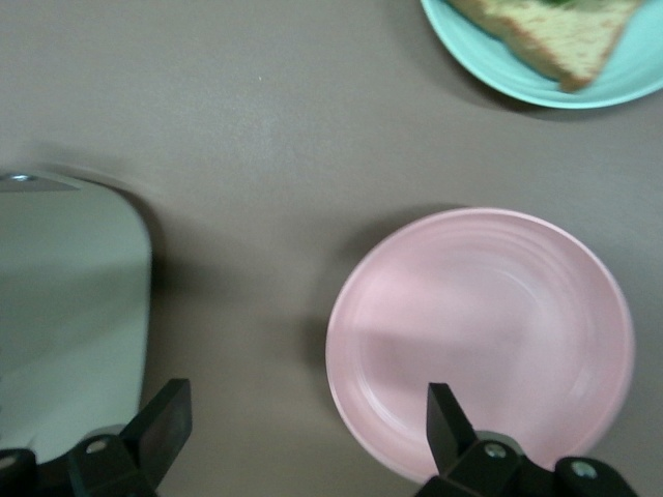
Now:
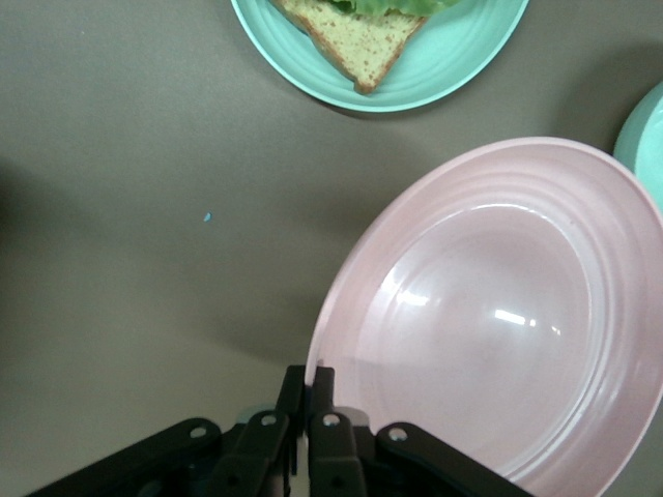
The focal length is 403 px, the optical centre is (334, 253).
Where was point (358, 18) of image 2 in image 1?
[569, 8]
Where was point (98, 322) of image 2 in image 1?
[281, 377]
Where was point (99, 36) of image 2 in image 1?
[277, 78]
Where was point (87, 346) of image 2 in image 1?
[269, 405]
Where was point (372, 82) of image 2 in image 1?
[589, 74]
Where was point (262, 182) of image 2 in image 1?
[454, 205]
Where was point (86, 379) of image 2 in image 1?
[268, 442]
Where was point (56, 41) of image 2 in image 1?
[235, 91]
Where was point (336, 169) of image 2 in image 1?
[535, 179]
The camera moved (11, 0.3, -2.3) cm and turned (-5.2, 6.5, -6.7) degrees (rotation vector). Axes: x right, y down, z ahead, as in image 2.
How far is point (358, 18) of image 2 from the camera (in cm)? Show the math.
Match in image 1: (569, 8)
Lens distortion: small
With the camera's turn undone = (569, 8) rotated by (5.2, -6.5, 6.7) degrees = (551, 0)
Shift in x = 551 - 358 = 193 px
Pixels from centre = 551 - 334 = 217 px
Depth = (focal length × move right - pixels from centre × move ahead) / shift = (403 × 11 - 217 × (-2.3)) / 193 = (4433 - (-499.1)) / 193 = 4932.1 / 193 = 25.6 cm
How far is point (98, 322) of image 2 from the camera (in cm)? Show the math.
Match in image 1: (281, 377)
Lens distortion: small
With the camera's turn undone = (281, 377) rotated by (5.2, -6.5, 6.7) degrees = (223, 331)
Shift in x = 223 - 98 = 125 px
Pixels from centre = 223 - 334 = -111 px
Depth = (focal length × move right - pixels from centre × move ahead) / shift = (403 × 11 - (-111) × (-2.3)) / 125 = (4433 - 255.3) / 125 = 4177.7 / 125 = 33.4 cm
